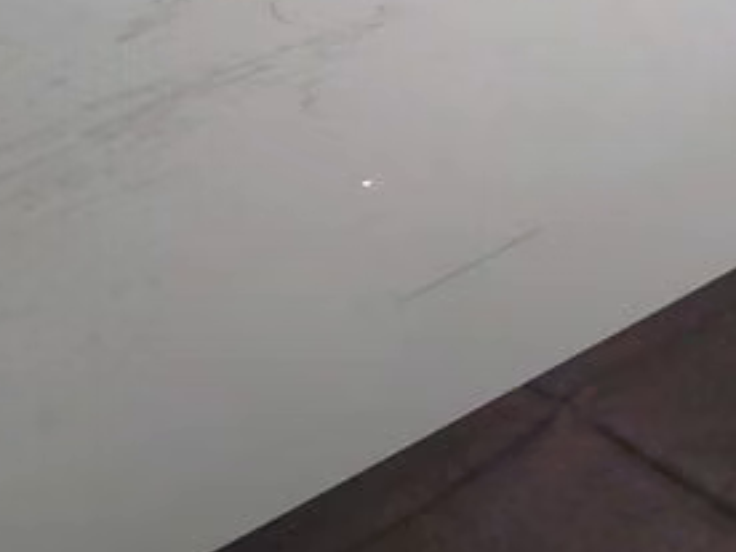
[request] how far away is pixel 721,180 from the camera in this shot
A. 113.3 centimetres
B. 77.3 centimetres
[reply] B. 77.3 centimetres
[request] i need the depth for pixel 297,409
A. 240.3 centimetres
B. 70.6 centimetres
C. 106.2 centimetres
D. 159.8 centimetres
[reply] B. 70.6 centimetres
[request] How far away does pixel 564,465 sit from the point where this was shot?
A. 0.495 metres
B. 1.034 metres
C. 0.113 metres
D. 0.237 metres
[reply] A. 0.495 metres
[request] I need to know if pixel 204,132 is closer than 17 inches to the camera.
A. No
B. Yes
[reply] A. No
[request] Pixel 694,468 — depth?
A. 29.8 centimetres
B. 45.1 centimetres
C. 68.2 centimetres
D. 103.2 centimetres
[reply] B. 45.1 centimetres
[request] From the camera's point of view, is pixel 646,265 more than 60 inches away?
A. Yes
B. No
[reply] B. No
